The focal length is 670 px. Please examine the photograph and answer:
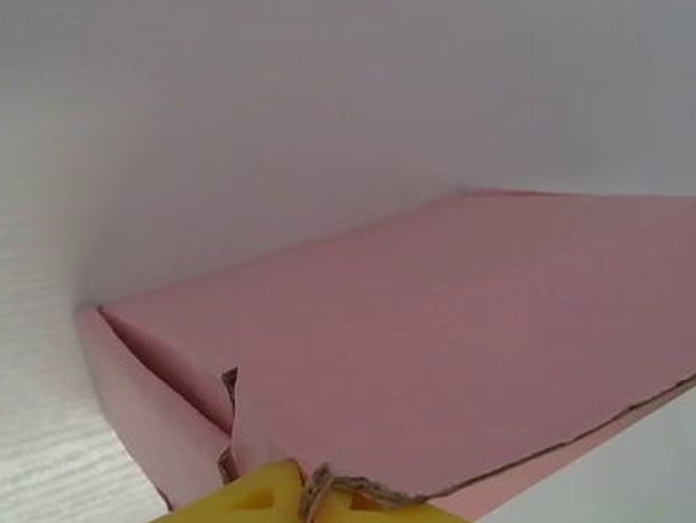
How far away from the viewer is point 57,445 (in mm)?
186

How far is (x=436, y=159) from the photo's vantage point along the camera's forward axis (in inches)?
9.86

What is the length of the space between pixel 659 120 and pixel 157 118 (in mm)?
243

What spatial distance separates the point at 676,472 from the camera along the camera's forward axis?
15.39 inches

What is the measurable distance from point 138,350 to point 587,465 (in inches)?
10.15

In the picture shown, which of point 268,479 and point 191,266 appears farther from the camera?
point 191,266

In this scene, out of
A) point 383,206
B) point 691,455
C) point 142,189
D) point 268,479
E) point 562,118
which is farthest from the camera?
point 691,455

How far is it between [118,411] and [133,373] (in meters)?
0.03

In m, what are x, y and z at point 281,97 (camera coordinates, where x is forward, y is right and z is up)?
(0.209, -0.021, 0.051)

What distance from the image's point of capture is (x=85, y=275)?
7.19 inches

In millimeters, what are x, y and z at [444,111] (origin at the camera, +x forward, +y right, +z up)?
(249, 35, 55)

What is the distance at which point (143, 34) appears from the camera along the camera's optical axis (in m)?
0.18

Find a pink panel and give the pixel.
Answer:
(506, 326)

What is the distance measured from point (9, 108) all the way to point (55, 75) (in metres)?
0.01

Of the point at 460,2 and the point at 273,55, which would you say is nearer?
the point at 273,55

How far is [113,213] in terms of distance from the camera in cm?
18.4

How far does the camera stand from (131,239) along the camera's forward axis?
0.19 m

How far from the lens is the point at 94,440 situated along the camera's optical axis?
0.631 feet
